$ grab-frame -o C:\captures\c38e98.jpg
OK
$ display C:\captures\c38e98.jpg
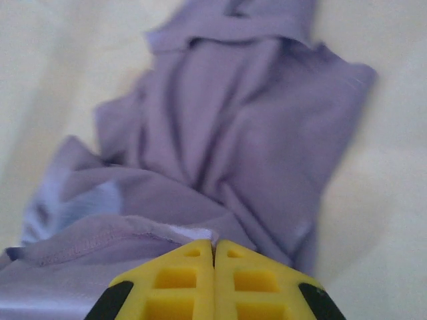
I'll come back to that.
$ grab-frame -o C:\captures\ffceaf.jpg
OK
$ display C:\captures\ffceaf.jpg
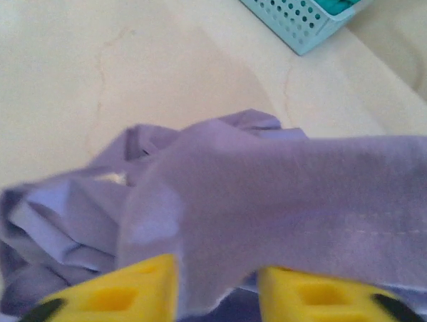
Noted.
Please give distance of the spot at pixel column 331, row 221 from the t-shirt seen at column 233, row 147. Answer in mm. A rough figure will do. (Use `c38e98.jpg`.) Around 88 millimetres.
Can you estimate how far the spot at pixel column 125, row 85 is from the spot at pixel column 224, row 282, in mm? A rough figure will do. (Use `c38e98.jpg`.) Around 305 millimetres.
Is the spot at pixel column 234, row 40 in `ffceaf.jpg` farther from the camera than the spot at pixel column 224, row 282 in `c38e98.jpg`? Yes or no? Yes.
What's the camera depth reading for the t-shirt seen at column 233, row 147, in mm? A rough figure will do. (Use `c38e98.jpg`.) Around 190 millimetres.
